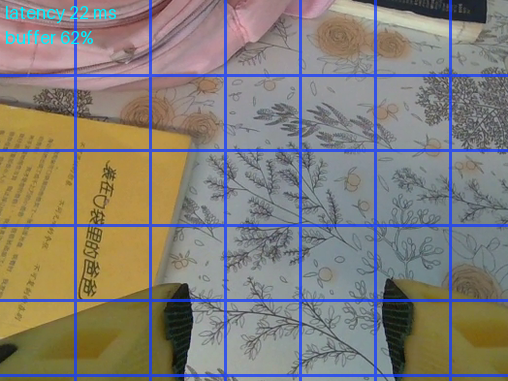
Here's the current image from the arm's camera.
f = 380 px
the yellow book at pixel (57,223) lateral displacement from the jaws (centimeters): left by 14.4
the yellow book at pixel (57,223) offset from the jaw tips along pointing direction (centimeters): 13.0
